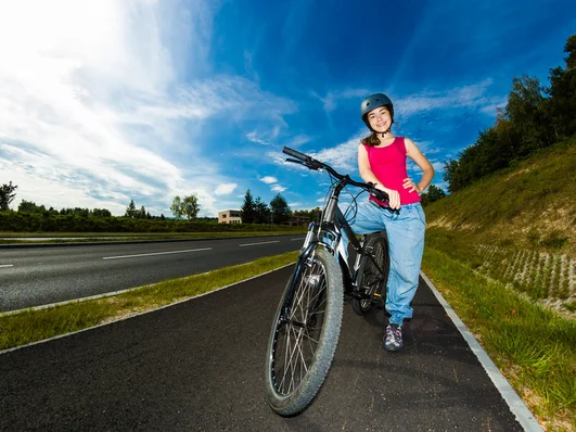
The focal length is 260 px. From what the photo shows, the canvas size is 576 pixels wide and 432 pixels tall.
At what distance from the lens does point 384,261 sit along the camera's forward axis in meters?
3.50

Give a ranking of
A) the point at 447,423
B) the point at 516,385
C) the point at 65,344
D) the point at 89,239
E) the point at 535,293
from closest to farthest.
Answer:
the point at 447,423, the point at 516,385, the point at 65,344, the point at 535,293, the point at 89,239

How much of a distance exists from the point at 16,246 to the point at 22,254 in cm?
332

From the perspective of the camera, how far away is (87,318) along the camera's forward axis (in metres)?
3.44

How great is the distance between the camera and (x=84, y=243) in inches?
572

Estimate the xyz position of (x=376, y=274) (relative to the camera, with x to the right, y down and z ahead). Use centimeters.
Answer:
(123, 79, 348)

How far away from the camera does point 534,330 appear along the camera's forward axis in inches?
119

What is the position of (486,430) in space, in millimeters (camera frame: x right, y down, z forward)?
(1262, 1358, 1600)

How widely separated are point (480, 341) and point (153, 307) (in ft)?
15.2

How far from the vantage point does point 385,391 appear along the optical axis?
203 cm

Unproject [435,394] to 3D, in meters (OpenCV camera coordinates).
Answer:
(1.17, 1.41, 2.00)

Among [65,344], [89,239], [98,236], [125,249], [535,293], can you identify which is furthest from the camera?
[98,236]

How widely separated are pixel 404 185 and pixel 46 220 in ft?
109

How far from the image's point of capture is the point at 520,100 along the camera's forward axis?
38281 millimetres

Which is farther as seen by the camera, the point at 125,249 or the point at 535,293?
the point at 125,249

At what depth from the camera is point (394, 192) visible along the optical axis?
2.36m

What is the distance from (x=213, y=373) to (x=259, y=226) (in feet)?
190

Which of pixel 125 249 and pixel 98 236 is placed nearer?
pixel 125 249

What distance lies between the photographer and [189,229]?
40641mm

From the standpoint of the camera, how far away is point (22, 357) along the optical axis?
2.42 m

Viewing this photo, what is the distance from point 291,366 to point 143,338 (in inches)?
73.0

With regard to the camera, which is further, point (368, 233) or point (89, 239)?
point (89, 239)

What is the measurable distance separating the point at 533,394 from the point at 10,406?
3.81 metres
